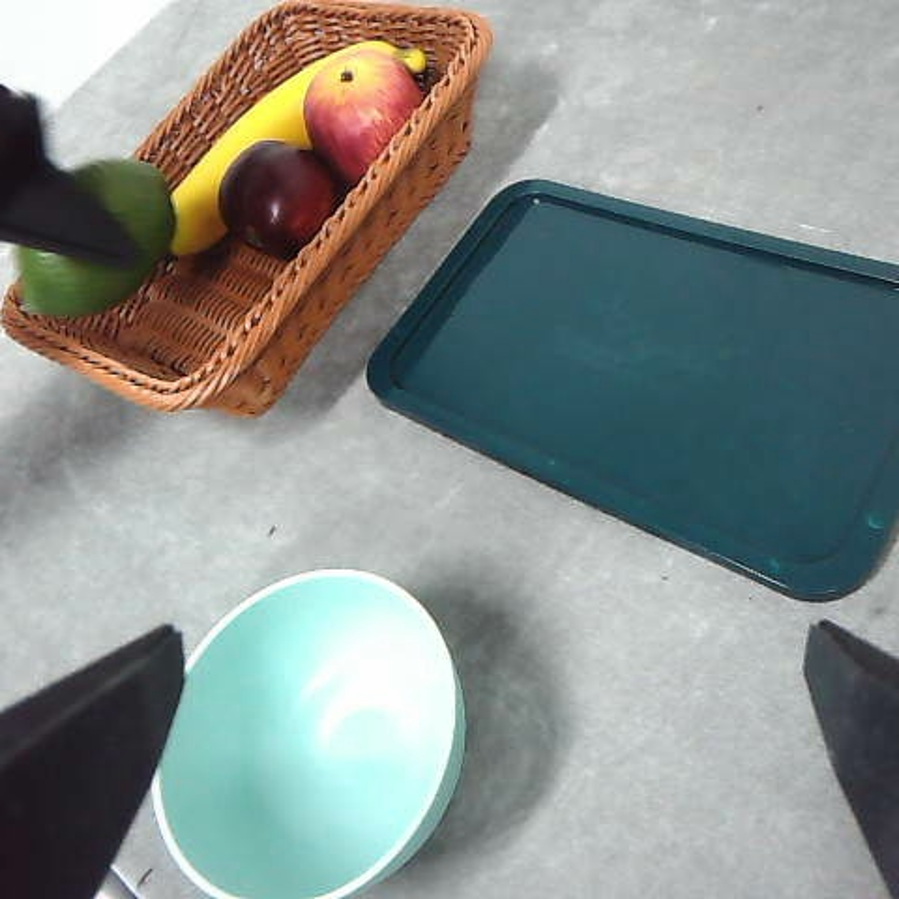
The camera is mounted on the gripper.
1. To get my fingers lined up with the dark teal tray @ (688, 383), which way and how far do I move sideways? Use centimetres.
8.9 cm right
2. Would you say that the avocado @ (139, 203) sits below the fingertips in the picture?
no
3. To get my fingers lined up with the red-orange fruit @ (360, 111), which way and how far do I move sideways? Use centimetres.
7.5 cm left
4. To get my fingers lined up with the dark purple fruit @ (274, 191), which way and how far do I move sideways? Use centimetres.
12.2 cm left
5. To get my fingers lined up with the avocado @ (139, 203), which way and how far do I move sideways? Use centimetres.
18.0 cm left
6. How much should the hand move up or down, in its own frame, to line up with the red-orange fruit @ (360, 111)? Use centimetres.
7.6 cm up
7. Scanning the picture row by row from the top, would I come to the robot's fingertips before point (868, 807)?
yes
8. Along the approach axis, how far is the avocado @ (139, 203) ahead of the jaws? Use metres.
0.341 m
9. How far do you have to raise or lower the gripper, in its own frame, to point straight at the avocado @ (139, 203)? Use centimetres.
3.2 cm up
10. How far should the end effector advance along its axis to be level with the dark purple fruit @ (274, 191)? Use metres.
0.384 m
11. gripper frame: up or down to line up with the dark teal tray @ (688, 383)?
down
